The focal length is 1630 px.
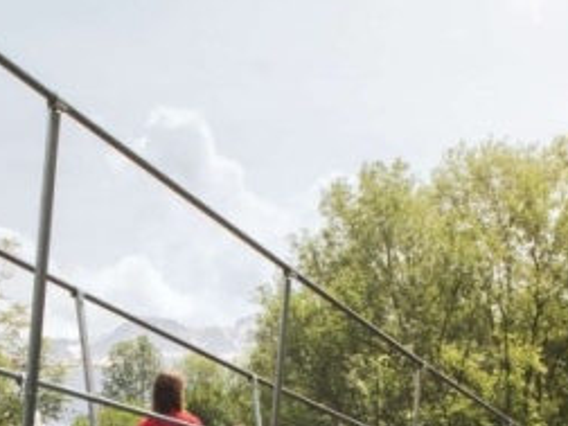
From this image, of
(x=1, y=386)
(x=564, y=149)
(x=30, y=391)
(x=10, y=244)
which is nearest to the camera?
(x=30, y=391)

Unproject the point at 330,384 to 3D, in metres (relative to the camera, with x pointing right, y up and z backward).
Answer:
(1.07, -3.96, -37.64)

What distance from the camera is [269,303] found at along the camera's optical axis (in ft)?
131

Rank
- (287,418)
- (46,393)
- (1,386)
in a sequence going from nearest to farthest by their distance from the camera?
(46,393)
(1,386)
(287,418)

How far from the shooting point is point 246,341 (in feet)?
141

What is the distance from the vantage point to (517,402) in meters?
37.3

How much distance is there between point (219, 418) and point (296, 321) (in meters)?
4.49

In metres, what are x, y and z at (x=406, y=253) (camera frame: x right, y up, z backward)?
(2.98, -0.99, -39.75)

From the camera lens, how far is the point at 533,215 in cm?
3962

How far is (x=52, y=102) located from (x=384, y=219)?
35.9 m

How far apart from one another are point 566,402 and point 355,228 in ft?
23.2

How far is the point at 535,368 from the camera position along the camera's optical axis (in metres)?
37.7

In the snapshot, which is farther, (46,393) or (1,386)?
(1,386)

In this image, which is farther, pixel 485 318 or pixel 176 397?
pixel 485 318

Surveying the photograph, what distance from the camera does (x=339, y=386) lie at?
37.5 meters

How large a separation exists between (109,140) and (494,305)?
119ft

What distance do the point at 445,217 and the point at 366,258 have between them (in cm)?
216

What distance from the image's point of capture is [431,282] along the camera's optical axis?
3892 cm

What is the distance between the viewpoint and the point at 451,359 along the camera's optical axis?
1410 inches

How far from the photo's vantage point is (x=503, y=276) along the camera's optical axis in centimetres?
4000

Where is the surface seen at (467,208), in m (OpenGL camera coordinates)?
(4.57, 0.11, -40.75)

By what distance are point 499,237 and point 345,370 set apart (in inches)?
205

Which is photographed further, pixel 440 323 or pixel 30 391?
pixel 440 323
